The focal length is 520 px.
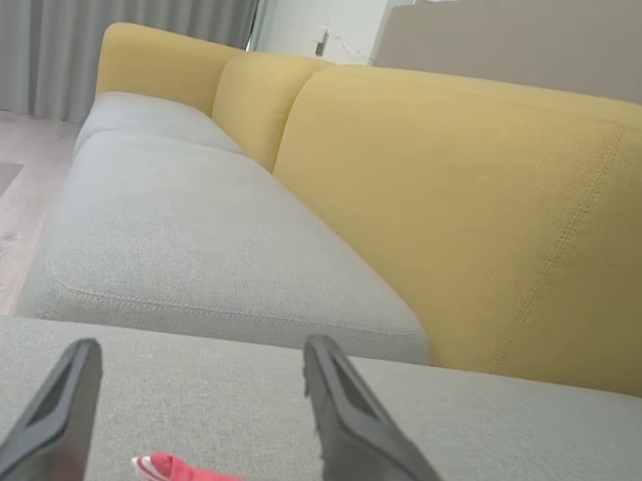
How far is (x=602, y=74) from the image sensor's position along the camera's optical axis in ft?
3.67

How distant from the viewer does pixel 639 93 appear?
103.7 cm

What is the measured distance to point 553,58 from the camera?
4.051ft

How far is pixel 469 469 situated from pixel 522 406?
171mm

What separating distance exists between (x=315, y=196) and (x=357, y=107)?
23.3cm

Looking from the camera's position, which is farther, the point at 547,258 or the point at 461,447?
the point at 547,258

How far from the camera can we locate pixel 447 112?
96.4 cm

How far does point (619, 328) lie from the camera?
0.77m

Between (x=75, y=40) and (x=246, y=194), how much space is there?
2930 millimetres

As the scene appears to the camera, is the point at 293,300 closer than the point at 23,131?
Yes

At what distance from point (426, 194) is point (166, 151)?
65.8 centimetres

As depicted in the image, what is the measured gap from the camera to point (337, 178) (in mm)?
1264

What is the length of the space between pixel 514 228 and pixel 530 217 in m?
0.03

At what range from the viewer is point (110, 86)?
267.6 cm

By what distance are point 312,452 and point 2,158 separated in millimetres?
2365

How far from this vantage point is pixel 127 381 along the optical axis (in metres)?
0.36

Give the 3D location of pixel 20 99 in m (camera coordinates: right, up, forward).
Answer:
(-1.996, 0.980, 3.235)

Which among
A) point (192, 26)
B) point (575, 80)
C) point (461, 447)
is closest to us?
point (461, 447)

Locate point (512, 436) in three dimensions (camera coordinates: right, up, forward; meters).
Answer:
(0.158, -0.165, 0.456)

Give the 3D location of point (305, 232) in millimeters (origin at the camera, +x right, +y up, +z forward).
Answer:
(-30, 13, 944)

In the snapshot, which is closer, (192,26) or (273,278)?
(273,278)

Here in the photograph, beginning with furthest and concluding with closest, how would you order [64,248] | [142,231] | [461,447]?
[142,231] → [64,248] → [461,447]

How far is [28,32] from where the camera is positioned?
314.1 centimetres
